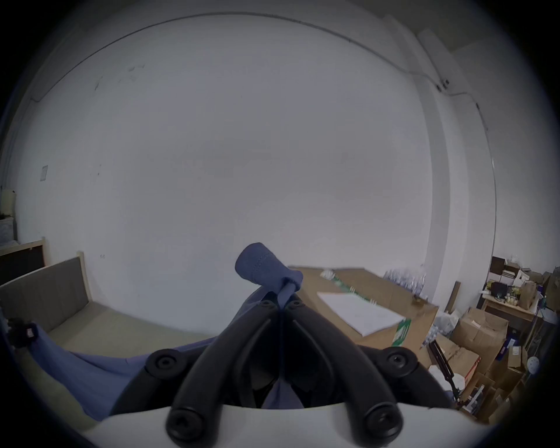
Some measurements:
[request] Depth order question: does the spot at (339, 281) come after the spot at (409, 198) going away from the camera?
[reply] no
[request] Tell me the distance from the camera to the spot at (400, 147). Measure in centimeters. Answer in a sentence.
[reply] Measured from the camera, the spot at (400, 147) is 104.3 centimeters away.
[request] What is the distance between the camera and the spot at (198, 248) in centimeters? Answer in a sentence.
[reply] The distance from the camera to the spot at (198, 248) is 82.1 centimeters.
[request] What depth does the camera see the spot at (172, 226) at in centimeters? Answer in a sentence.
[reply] In camera coordinates, the spot at (172, 226) has a depth of 78.1 centimeters.
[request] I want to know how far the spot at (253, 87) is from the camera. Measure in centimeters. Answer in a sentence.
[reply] The z-distance from the camera to the spot at (253, 87) is 79.6 centimeters.
